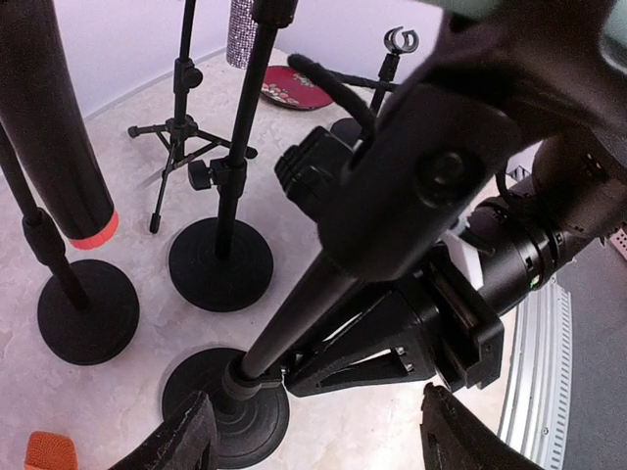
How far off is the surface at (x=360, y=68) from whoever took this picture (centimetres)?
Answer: About 76.8 centimetres.
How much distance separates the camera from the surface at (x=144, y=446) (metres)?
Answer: About 0.062 metres.
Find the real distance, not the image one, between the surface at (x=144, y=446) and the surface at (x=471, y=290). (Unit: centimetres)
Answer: About 12.9 centimetres.
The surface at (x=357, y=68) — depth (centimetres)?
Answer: About 77.1 centimetres.
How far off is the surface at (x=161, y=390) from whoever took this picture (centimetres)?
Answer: About 26.8 centimetres.
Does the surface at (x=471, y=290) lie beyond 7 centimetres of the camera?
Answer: Yes.
